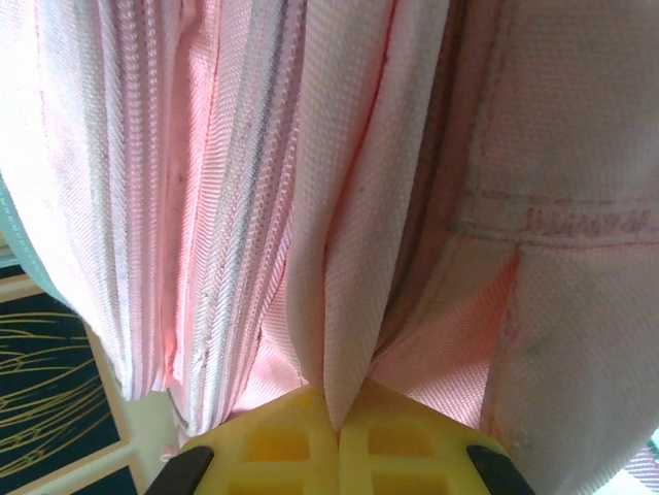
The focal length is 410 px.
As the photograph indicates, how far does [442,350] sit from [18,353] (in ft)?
2.77

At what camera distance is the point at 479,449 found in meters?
0.06

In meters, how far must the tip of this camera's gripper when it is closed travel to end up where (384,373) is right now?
0.01

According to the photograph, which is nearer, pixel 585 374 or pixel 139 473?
pixel 585 374

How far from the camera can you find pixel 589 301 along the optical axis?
7.5cm

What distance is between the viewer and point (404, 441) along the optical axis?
0.232 feet

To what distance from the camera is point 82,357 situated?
0.74 meters

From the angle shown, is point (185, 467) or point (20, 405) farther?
point (20, 405)

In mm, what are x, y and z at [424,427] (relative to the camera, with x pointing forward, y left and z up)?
(69, -16, -30)

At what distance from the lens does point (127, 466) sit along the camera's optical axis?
2.278ft

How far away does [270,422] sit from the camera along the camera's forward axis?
7.1 centimetres

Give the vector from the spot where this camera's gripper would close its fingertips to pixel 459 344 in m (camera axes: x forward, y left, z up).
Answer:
(0.001, -0.028, 0.013)

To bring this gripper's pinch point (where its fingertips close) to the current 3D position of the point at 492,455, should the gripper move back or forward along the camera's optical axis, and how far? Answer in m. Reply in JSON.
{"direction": "back", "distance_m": 0.033}

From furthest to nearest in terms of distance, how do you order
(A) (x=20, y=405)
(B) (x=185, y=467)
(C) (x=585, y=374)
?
(A) (x=20, y=405), (C) (x=585, y=374), (B) (x=185, y=467)

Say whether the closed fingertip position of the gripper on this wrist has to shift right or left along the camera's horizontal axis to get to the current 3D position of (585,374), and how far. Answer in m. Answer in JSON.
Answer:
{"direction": "right", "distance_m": 0.048}

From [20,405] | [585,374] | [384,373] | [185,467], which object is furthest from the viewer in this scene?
[20,405]

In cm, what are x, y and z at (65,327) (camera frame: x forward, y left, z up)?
(74.8, 49.0, -14.0)

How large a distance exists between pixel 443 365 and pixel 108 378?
2.632 ft

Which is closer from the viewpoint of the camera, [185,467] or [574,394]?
[185,467]

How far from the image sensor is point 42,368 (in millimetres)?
706

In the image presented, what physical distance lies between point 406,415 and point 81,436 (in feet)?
2.64

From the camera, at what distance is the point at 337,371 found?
8.0 centimetres

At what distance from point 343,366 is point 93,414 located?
2.621ft

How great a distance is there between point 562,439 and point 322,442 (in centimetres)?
5.3

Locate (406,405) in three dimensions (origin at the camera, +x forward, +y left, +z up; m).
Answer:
(0.076, -0.014, -0.029)

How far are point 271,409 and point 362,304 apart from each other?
0.03 metres

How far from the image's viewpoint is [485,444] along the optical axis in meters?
0.06
